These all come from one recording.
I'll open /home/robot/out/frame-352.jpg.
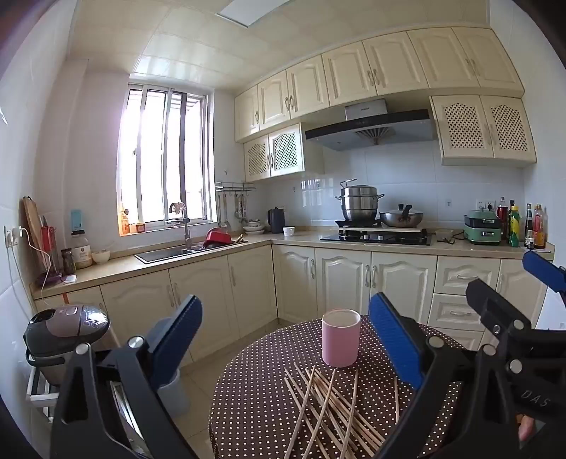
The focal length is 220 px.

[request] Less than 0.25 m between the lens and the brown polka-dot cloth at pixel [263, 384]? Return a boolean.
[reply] False
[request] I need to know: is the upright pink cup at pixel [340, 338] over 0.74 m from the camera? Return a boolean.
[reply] False
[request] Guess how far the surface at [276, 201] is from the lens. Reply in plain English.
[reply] 2.422 m.
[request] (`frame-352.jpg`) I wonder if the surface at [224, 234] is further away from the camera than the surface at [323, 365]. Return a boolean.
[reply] True
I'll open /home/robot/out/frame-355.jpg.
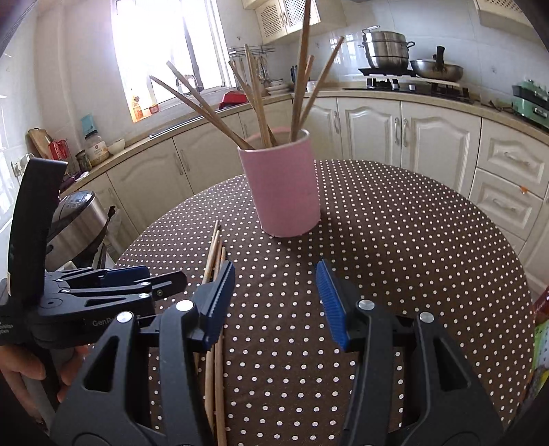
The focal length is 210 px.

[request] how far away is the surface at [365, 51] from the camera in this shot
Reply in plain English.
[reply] 0.913 m from the camera.
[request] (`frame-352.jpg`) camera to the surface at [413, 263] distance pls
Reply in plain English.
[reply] About 1.064 m.
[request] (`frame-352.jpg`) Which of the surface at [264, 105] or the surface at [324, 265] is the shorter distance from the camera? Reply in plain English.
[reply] The surface at [324, 265] is nearer.
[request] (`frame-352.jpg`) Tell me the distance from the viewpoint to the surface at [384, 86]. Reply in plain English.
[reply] Somewhere near 1.077 m.
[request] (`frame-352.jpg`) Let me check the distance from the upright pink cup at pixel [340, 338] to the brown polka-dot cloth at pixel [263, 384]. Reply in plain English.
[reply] I'd say 0.185 m.
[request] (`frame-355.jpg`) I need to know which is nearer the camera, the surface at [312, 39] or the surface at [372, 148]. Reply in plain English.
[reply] The surface at [372, 148], I think.
